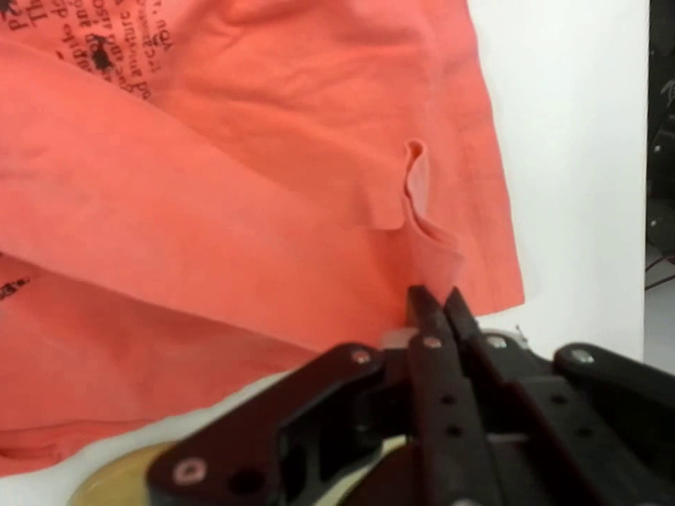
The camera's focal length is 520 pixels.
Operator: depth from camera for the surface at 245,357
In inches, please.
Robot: 12.0
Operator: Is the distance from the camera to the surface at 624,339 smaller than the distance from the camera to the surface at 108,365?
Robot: no
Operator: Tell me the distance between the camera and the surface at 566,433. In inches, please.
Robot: 3.5
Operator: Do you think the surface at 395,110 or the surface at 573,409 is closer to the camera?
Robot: surface at 573,409
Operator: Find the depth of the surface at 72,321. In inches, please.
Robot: 10.8
